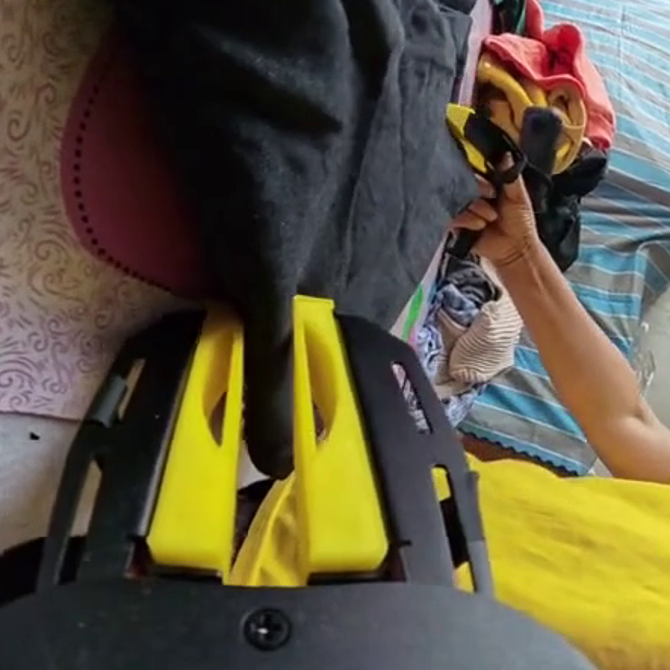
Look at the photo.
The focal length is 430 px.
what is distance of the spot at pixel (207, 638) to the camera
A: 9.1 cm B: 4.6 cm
B
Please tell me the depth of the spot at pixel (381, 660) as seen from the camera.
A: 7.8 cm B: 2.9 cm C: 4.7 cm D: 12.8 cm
C
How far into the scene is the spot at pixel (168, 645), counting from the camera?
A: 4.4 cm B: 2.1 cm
A
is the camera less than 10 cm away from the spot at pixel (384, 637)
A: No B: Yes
B
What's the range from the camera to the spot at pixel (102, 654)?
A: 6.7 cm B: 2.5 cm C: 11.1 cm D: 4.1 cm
D
